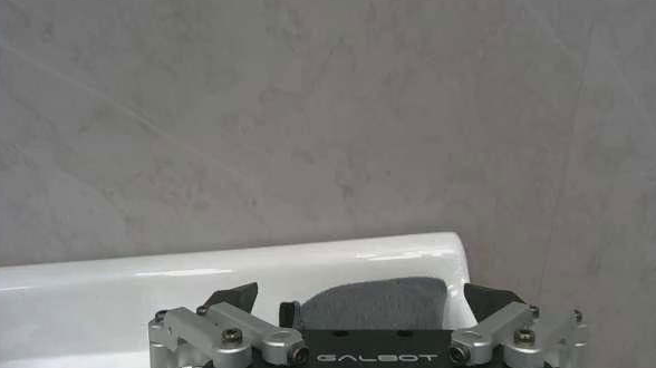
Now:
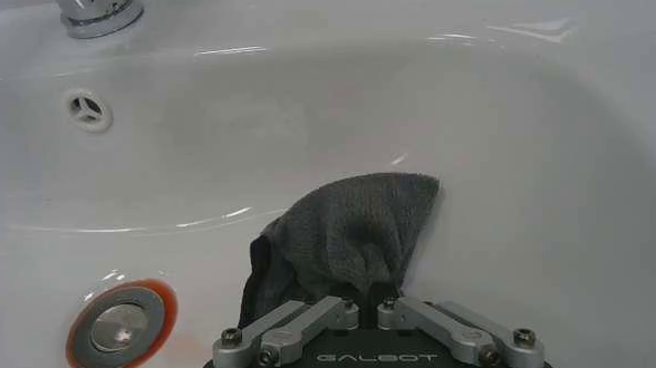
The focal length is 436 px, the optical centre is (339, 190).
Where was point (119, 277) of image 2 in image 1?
out of view
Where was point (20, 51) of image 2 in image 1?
out of view
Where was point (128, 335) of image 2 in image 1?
out of view
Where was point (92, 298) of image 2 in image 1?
out of view
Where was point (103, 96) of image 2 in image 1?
out of view
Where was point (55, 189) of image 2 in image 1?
out of view
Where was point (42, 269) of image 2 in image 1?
out of view
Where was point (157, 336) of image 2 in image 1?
out of view
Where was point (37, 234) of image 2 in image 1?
out of view
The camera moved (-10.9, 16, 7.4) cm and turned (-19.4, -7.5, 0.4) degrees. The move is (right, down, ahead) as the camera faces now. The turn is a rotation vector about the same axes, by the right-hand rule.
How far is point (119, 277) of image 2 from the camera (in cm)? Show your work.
Same point in image 1: out of view, so can't triangulate
Estimated depth ~ 29.8 cm
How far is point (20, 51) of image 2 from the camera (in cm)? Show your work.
Same point in image 1: out of view, so can't triangulate
Estimated depth ~ 28.4 cm
